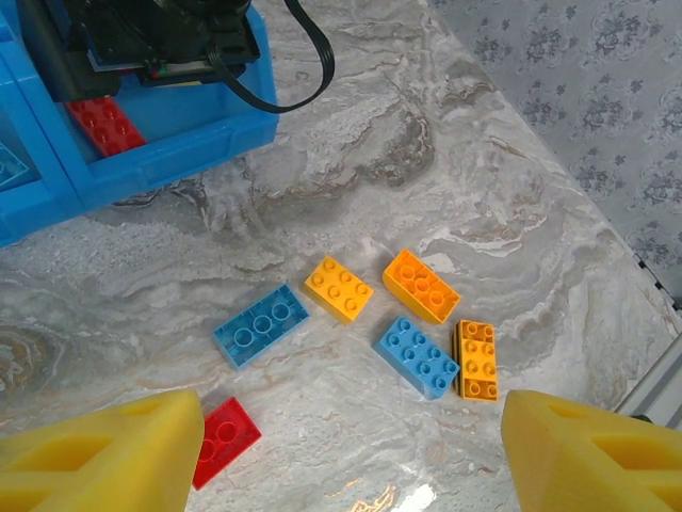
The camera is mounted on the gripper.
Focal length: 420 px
A gripper closing on the yellow brick at [339, 289] needs an opening of about 33 mm.
Measured end to end, the yellow brick at [339, 289] is approximately 48 mm.
Between the yellow brick at [339, 289] and the red brick at [225, 440], the one that lies farther from the camera is the yellow brick.
